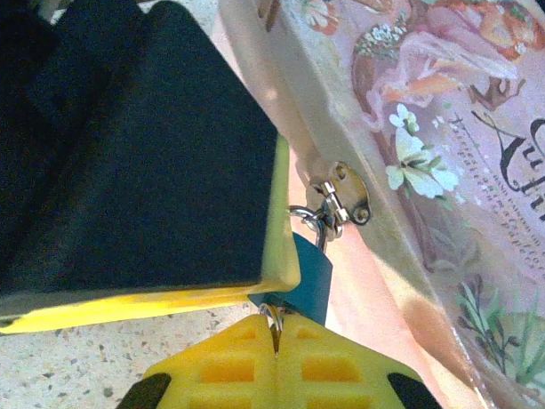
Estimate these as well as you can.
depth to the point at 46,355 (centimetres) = 13.2
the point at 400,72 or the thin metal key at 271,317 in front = thin metal key at 271,317
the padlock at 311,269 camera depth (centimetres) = 9.4
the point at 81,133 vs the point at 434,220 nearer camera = point at 81,133
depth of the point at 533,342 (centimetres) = 10.9
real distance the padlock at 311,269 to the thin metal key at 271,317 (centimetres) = 1.7
